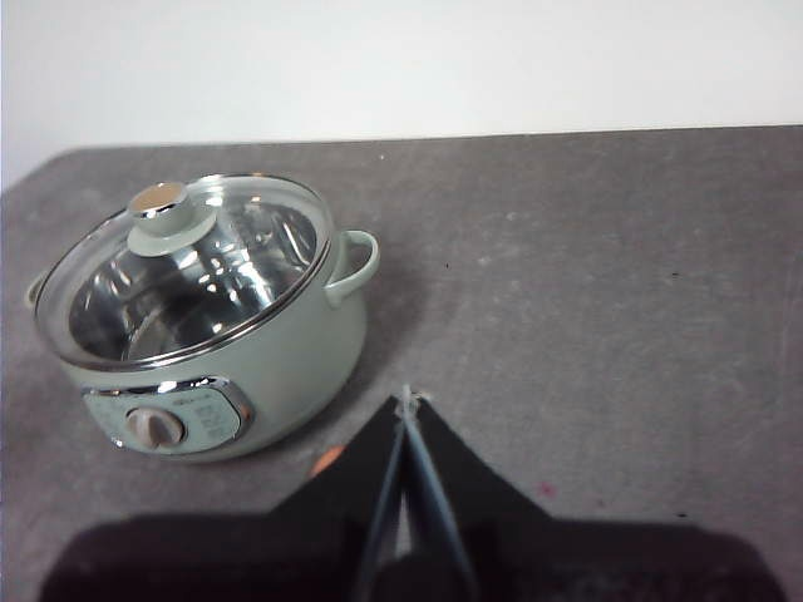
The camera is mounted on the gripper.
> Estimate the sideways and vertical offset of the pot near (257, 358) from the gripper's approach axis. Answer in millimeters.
107 to the left / 109 down
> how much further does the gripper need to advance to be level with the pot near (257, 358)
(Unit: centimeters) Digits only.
23.9
